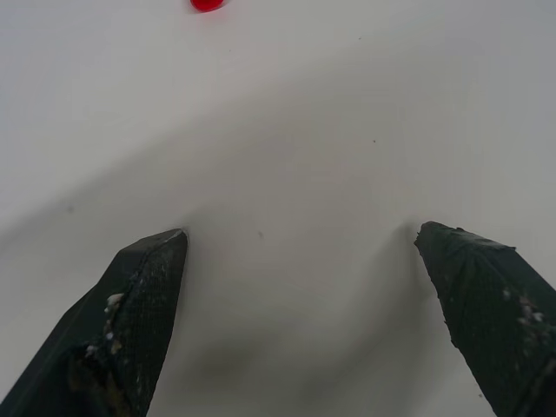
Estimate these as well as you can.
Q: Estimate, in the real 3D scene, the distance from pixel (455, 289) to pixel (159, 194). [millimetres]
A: 86mm
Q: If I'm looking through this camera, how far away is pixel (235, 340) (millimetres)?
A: 98mm
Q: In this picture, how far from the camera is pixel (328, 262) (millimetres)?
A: 106mm
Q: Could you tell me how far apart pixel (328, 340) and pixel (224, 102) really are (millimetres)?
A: 84mm
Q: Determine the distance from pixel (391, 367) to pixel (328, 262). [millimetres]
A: 35mm
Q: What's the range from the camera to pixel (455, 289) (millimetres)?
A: 80mm
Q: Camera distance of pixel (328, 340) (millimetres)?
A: 101mm
